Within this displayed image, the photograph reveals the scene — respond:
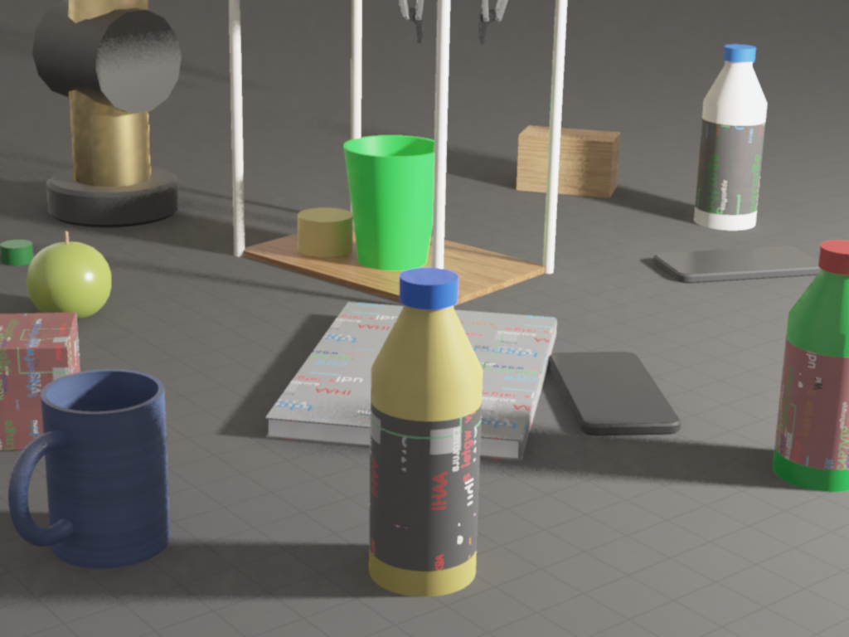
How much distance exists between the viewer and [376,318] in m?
1.16

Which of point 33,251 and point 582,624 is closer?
point 582,624

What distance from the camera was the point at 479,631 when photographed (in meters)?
0.75

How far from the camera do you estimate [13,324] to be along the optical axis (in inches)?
38.15

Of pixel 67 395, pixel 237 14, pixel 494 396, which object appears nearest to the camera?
pixel 67 395

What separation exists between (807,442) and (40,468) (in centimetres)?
47.3

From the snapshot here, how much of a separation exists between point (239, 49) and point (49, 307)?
11.73 inches

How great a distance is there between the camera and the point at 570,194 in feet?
5.29

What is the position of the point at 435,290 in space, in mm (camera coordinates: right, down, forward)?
(6, -14, 746)

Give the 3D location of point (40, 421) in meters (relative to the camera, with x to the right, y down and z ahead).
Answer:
(-0.243, 0.065, 0.946)

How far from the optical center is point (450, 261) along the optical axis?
1.35m

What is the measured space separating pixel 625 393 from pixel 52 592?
43.4 cm

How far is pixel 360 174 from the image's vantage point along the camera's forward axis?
4.225 ft

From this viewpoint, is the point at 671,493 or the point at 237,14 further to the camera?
the point at 237,14

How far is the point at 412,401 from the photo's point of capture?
75.1 cm

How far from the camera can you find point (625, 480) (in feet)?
3.04

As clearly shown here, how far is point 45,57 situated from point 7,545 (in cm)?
73.2
